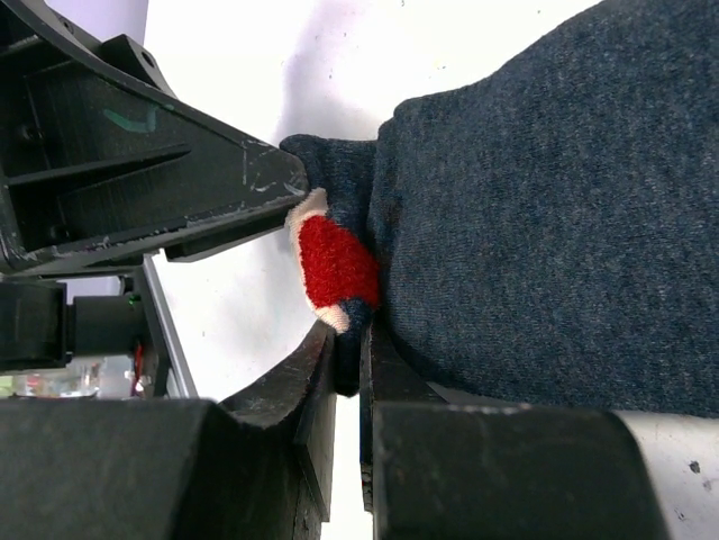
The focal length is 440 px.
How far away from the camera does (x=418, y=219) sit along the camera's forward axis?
12.5 cm

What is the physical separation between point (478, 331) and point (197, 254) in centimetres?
12.6

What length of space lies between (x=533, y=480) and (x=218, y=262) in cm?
28.8

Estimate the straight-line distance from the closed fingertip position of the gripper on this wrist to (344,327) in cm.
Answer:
2.4

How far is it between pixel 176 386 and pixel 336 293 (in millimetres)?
297

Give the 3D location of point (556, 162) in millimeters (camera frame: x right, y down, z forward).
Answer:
(39, -22, 92)

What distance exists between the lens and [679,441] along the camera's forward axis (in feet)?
0.269

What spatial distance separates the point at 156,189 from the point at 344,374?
0.078 meters

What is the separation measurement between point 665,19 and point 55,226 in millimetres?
159

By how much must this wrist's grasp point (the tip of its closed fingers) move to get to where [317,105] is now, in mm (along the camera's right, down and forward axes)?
(-17, -89, 43)

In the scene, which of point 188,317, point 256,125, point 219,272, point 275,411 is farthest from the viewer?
point 188,317

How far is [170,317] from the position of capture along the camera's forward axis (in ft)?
1.314

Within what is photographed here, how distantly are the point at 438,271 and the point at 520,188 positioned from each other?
3.0cm

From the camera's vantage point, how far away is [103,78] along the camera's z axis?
0.129 m

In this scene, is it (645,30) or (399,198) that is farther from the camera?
(399,198)

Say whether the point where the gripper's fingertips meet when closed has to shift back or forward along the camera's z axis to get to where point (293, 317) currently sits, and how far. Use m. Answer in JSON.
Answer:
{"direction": "forward", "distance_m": 0.058}

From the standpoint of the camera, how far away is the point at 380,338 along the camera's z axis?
0.117m

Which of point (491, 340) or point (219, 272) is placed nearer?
point (491, 340)

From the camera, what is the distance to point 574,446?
0.032 meters

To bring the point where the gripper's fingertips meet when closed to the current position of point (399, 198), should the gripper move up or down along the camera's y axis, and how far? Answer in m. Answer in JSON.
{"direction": "up", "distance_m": 0.040}

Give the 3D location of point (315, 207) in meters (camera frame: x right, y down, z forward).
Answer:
(-0.017, -0.020, 0.144)

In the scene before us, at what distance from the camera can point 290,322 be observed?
0.686 ft

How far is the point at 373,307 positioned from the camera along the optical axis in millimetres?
132

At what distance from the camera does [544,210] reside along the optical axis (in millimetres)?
94

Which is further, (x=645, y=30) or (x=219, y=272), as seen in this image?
(x=219, y=272)

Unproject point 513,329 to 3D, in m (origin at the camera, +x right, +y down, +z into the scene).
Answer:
(0.033, 0.014, 0.099)

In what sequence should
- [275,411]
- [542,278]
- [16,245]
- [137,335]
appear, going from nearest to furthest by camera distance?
[275,411], [542,278], [16,245], [137,335]
